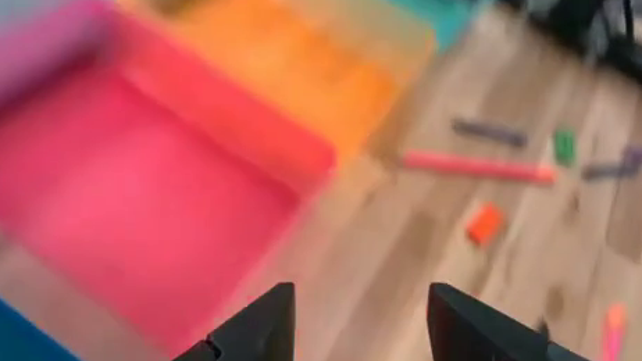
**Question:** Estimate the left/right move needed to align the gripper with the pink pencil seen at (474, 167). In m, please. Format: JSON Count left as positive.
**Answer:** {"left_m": -0.137}

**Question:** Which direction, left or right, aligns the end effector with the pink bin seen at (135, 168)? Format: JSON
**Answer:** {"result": "left"}

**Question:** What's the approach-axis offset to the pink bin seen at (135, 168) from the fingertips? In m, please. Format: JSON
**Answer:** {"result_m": 0.262}

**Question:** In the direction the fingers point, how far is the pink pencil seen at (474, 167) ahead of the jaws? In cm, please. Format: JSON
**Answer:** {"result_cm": 35.3}

